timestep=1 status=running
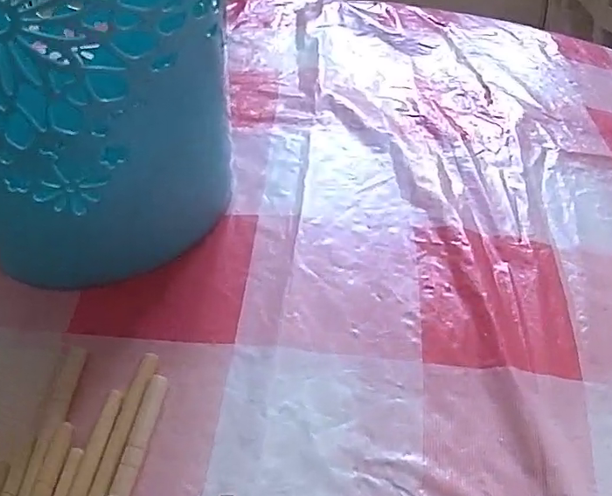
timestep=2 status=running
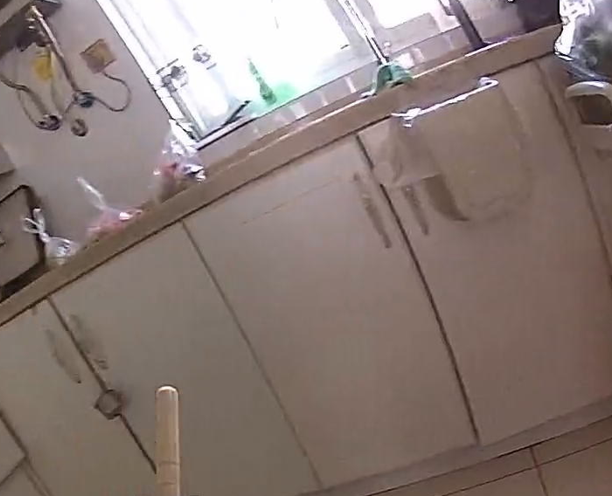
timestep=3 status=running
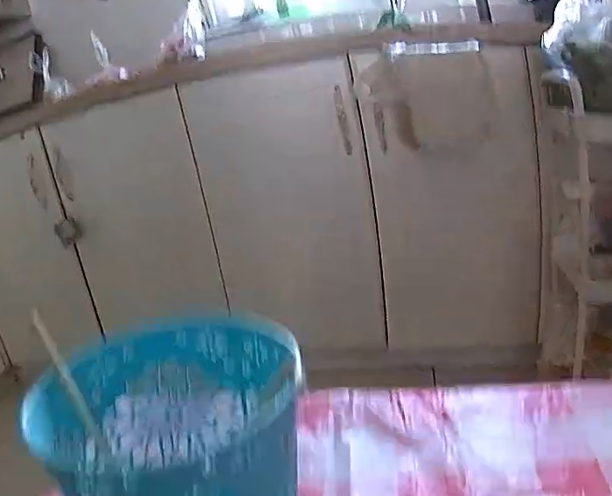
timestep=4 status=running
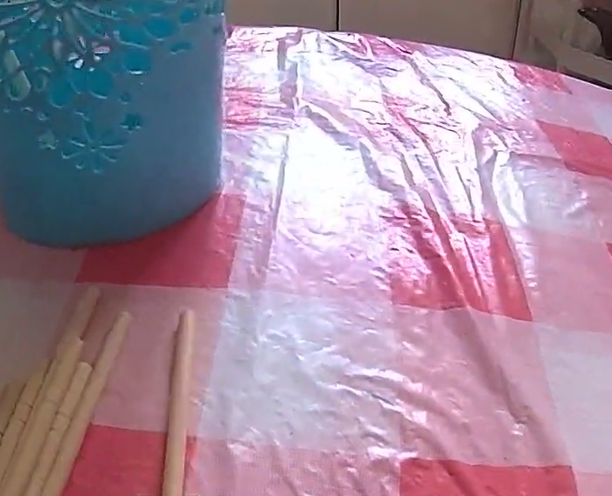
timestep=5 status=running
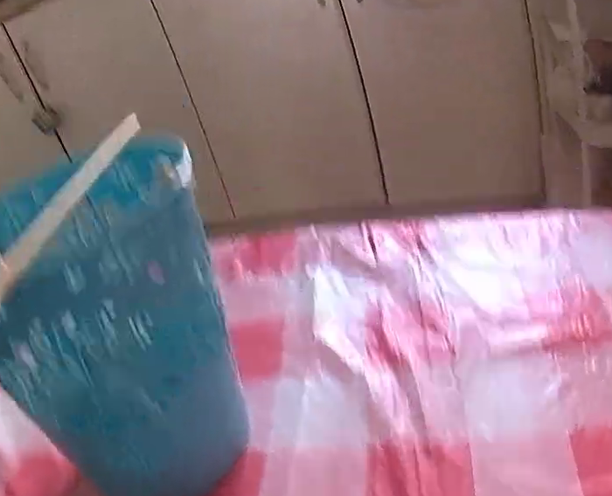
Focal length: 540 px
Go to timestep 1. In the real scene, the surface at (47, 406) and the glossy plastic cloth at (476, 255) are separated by fifteen centimetres, point to point.
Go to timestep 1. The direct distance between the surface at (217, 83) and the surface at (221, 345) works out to eight centimetres.
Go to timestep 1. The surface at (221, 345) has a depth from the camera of fifteen centimetres.
